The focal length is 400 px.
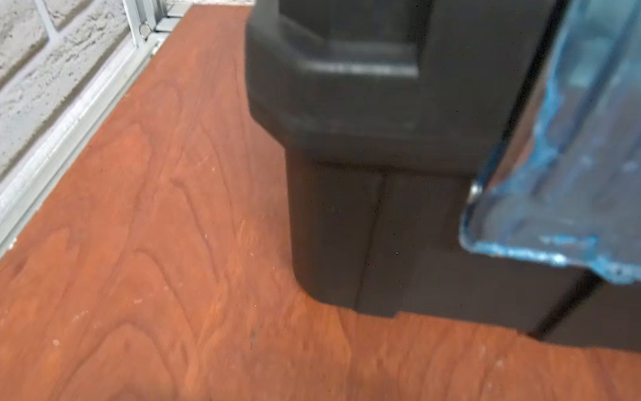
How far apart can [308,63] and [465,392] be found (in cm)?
12.9

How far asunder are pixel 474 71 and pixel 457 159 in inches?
0.75

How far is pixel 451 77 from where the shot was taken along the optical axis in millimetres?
87

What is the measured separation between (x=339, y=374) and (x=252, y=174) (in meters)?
0.123

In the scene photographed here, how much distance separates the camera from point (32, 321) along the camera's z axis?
6.59 inches

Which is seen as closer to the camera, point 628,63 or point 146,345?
point 628,63

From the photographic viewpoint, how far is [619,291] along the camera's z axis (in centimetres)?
13.4

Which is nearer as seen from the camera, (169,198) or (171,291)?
(171,291)

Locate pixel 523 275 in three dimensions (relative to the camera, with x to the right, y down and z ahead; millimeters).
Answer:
(62, 23, 140)

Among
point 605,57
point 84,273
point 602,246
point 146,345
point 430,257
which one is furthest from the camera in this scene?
point 84,273

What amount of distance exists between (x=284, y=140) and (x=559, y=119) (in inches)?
2.19

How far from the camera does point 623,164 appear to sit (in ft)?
0.302

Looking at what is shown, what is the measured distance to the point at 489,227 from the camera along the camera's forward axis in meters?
0.107

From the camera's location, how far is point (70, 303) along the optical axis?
0.573ft

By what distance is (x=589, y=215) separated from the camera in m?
0.101

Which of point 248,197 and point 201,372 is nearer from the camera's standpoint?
point 201,372

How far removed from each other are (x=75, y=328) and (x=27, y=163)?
0.198 m

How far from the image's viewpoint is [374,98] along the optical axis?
0.299 feet

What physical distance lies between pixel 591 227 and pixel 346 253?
66 millimetres

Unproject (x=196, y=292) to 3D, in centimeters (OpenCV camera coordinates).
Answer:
(-6.0, 4.1, 18.1)

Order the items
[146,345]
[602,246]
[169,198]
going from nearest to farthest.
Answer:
[602,246]
[146,345]
[169,198]

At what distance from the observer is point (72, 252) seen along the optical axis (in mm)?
195

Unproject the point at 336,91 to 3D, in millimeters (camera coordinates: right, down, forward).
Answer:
(2, -21, 91)
